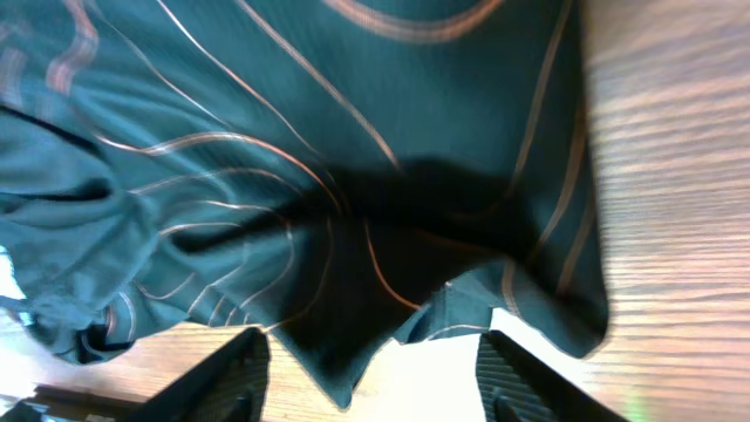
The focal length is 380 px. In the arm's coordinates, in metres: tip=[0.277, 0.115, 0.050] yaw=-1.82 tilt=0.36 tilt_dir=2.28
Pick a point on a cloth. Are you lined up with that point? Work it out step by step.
Cloth: pixel (295, 168)
Where the gripper would land: (404, 210)
Offset right in the image ~ -0.041 m
Offset up in the image ~ 0.010 m
Image right, in the arm's axes = (cos(yaw), sin(yaw)) = (cos(-1.82), sin(-1.82)) = (-0.247, -0.969)
Image up, in the arm's axes = (-sin(yaw), cos(yaw)) = (0.969, -0.247)
Move = offset right * image right + offset up * image up = -0.041 * (-0.247, -0.969) + 0.010 * (0.969, -0.247) = (0.020, 0.037) m
Target = tip + move = (0.277, 0.115) + (0.020, 0.037) = (0.297, 0.152) m
Length of the move = sqrt(0.020**2 + 0.037**2) = 0.042 m
Lined up (within 0.02 m)? 0.042 >= 0.02, so no
